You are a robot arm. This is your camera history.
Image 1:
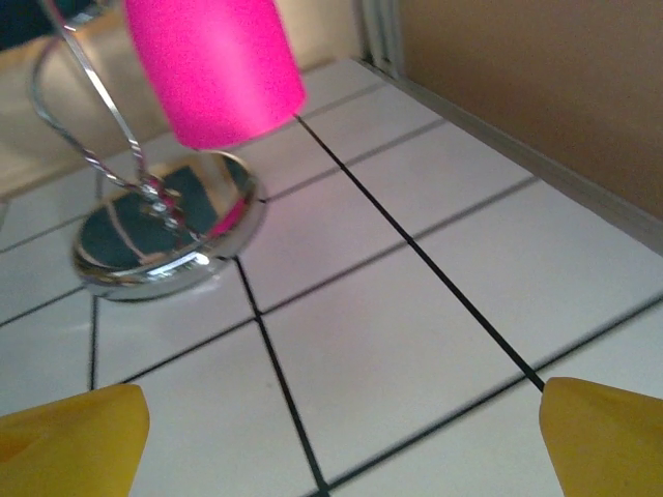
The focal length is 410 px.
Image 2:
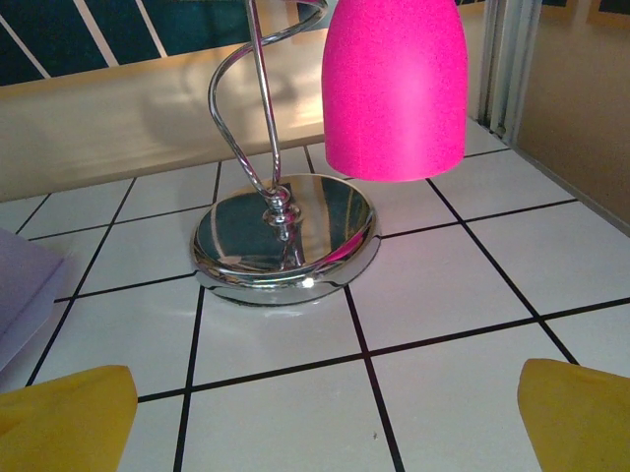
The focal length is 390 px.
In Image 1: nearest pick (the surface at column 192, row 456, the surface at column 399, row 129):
the surface at column 192, row 456
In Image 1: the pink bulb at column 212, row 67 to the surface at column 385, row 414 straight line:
0.182 meters
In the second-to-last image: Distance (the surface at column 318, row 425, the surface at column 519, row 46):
0.298 meters
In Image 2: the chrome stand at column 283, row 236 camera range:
0.280 meters
